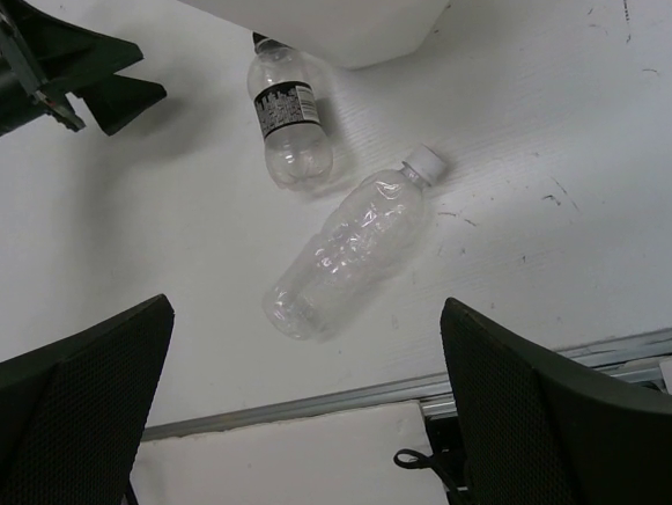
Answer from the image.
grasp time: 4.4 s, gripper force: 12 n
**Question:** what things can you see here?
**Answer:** two plastic bottles on a white surface, a metal strip, a white object at the top, a dark cord and some black gripper parts.

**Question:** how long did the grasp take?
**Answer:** 4.4 s

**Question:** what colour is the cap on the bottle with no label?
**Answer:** white

**Question:** Compute the depth of the metal rail at column 416, row 392 in camera coordinates. [m] Number only.
**Answer:** 0.448

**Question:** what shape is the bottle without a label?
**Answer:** it's long and roughly cylindrical, narrowing to a neck at one end.

